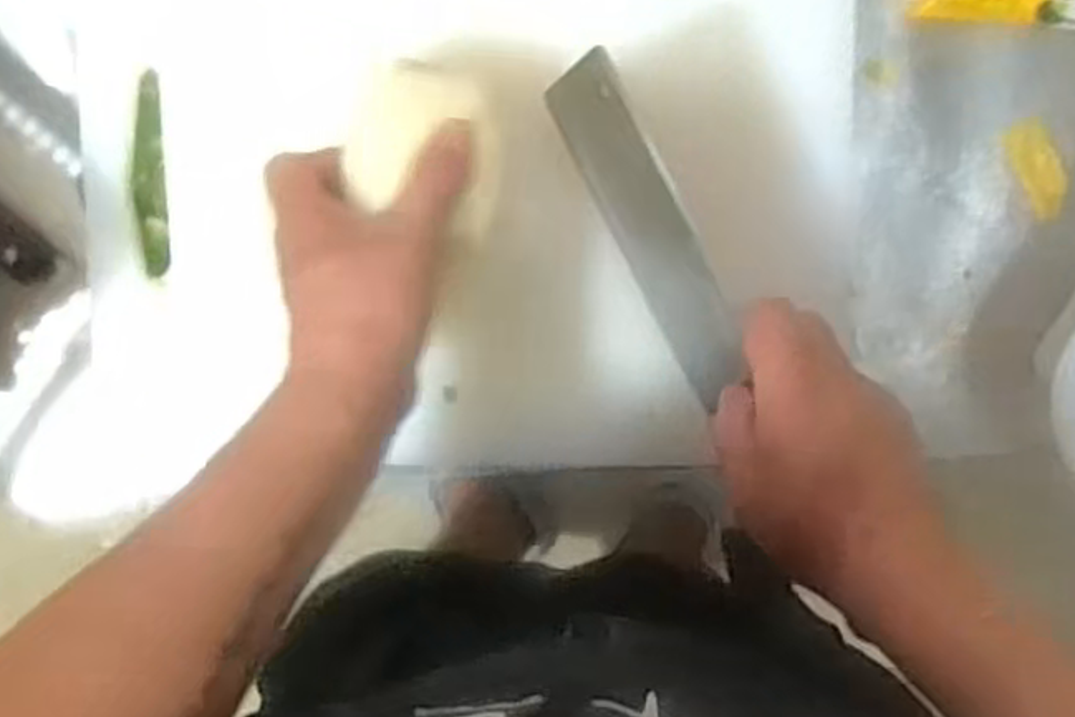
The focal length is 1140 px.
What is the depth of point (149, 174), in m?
0.602
